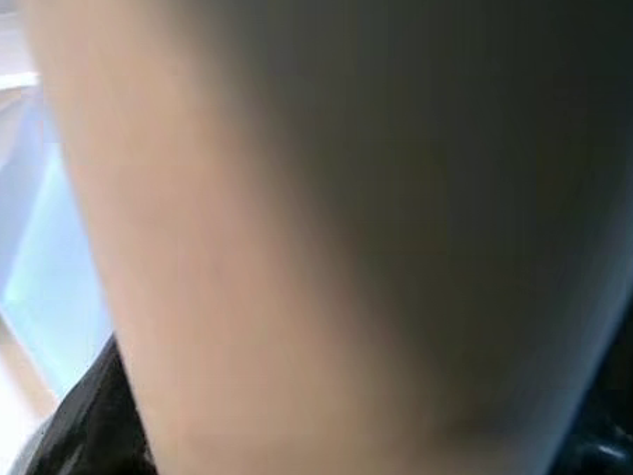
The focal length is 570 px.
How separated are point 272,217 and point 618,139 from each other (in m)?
0.04

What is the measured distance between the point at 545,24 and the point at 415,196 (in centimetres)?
2.1

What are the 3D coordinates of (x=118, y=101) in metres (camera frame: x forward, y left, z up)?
(0.062, 0.023, 0.016)

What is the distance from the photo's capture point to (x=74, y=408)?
0.07m

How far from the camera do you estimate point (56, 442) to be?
0.06 meters

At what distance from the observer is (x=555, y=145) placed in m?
0.06

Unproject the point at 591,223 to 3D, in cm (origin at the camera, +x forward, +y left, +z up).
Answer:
(6.9, -3.2, 0.2)

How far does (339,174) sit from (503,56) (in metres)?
0.02

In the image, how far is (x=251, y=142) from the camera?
0.06 m

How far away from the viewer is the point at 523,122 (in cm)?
6.0

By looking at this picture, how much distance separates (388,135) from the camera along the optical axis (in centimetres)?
5.9

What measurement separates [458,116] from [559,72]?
0.01m

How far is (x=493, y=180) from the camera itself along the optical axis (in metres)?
0.06

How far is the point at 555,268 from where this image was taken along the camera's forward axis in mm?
70

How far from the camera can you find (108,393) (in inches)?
2.65

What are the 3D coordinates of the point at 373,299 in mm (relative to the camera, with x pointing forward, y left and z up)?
(66, -6, -7)
